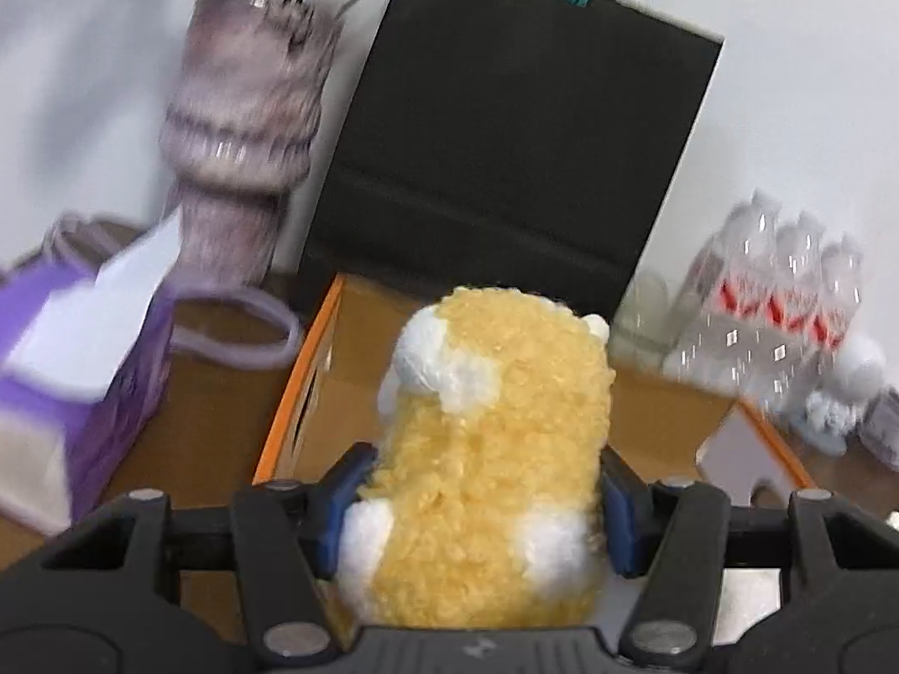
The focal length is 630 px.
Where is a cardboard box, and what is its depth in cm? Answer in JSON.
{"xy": [661, 422], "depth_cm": 48.0}
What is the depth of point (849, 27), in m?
0.534
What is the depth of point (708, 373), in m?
0.632
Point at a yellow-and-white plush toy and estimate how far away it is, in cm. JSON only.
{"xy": [475, 521], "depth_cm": 10.7}
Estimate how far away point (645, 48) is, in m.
0.444
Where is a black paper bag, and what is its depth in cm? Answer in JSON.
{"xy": [517, 131], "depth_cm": 46.6}
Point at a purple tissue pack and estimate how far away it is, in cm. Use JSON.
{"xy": [36, 457], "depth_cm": 20.7}
